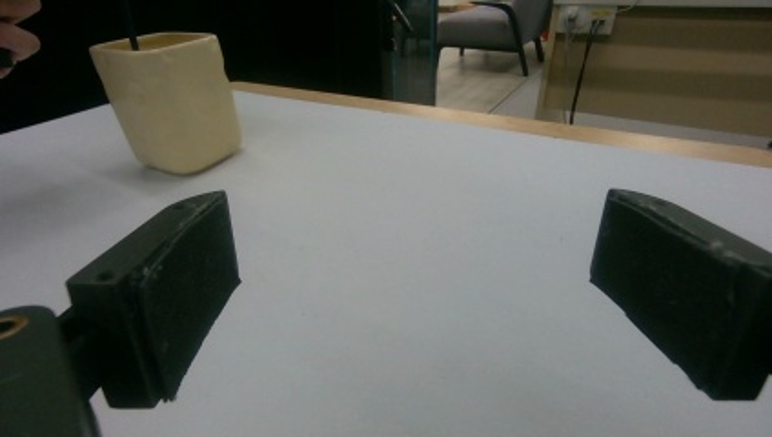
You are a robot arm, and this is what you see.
the cup at (168, 99)_width (cm) = 10.1
